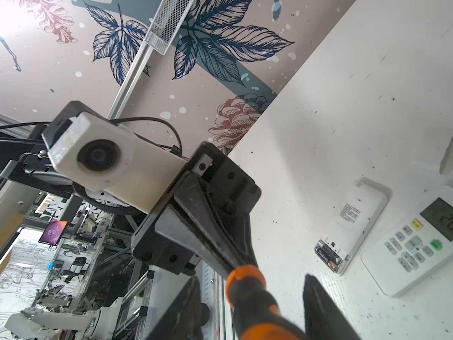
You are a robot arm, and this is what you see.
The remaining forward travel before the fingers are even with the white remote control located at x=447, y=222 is 11.3 cm.
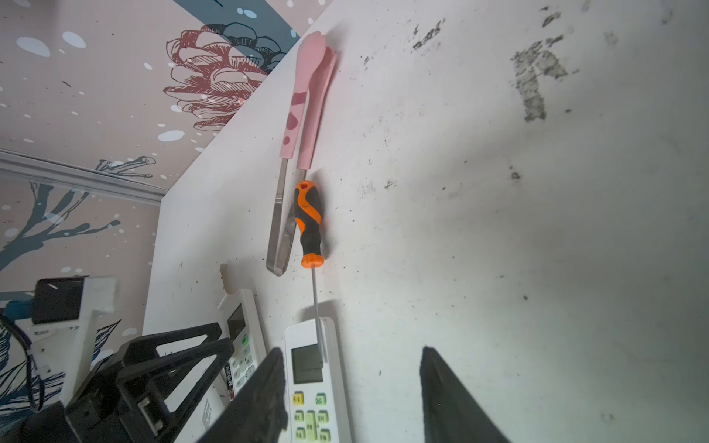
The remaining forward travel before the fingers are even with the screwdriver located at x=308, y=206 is 14.5 cm.
